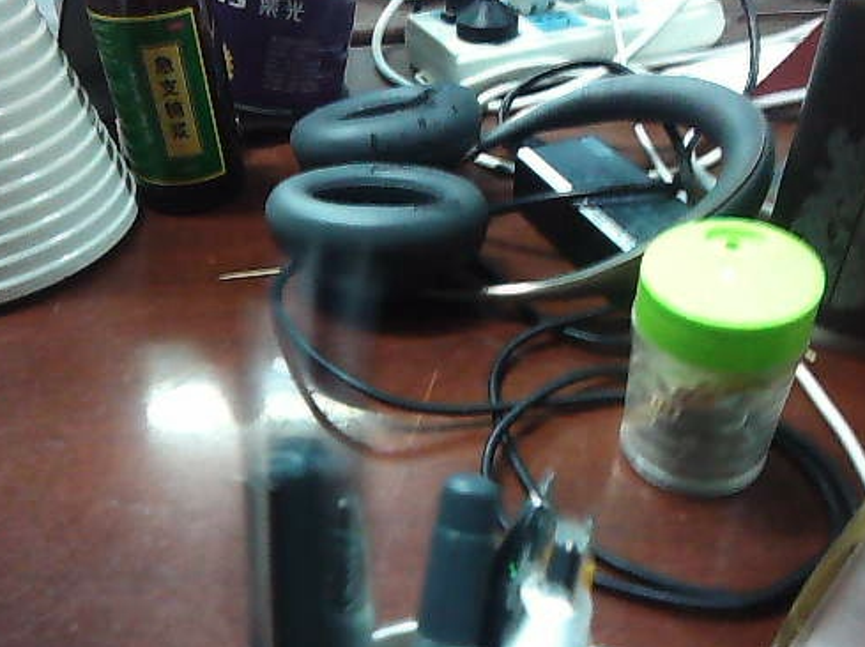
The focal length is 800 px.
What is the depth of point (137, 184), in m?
0.442
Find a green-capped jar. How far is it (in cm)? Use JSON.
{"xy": [731, 289], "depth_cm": 23.0}
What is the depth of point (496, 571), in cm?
11.0
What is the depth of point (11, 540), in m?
0.279
